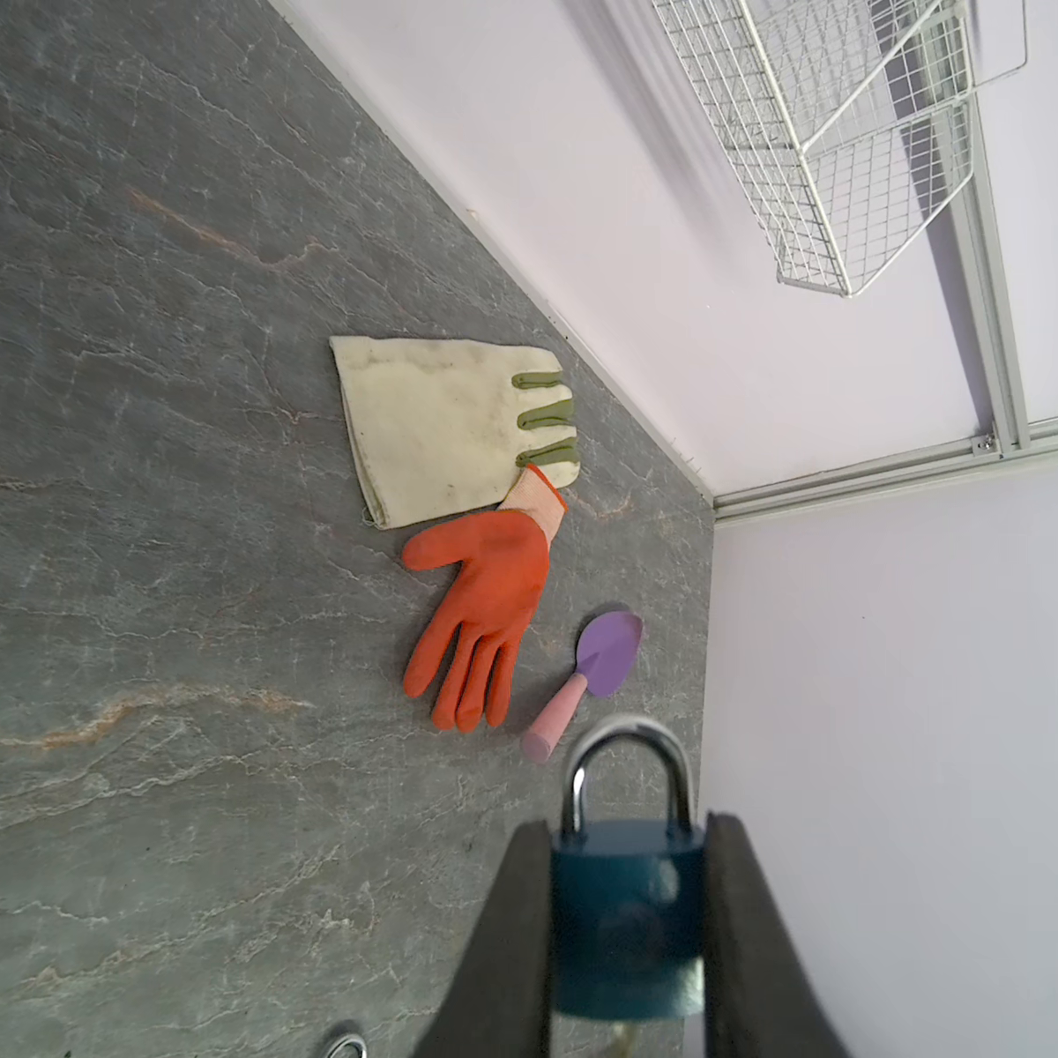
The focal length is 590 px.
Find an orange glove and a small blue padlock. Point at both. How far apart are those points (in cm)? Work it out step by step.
Orange glove: pixel (481, 604), depth ~ 45.8 cm
Small blue padlock: pixel (629, 915), depth ~ 7.6 cm
Gap in the image plane ~ 10.5 cm
Depth gap = 45.8 - 7.6 = 38.2 cm
Distance = sqrt(gap in the image plane**2 + depth gap**2) = sqrt(10.5**2 + 38.2**2) = 39.6 cm
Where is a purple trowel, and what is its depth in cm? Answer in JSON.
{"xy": [605, 655], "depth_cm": 59.5}
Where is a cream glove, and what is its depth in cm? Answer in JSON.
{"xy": [443, 426], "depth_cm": 47.2}
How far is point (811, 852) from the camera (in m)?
0.665
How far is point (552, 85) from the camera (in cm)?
47.7
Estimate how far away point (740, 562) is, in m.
0.866
